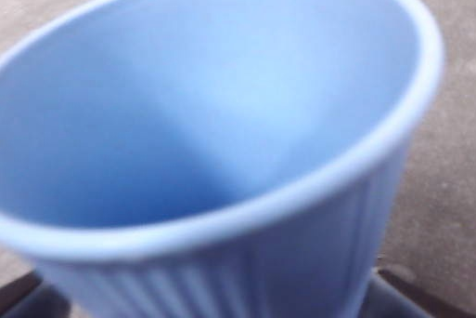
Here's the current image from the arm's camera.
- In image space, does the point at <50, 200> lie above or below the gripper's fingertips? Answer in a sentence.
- The point at <50, 200> appears above the gripper's fingertips in the photo.
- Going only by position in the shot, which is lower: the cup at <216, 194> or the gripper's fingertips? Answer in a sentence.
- The gripper's fingertips are lower in the shot.
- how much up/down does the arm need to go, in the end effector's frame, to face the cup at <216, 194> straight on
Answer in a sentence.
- In the eye-in-hand camera, the up/down gap between the gripper's aim and the cup at <216, 194> is 1.7 centimeters up.
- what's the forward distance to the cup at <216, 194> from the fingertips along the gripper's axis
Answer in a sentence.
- Along the gripper's pointing direction, the cup at <216, 194> lies ahead of the fingertips by 1.7 centimeters.
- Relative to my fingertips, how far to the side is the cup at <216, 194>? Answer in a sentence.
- The lateral shift required before the jaws line up with the cup at <216, 194> is 0.1 centimeters to the right.
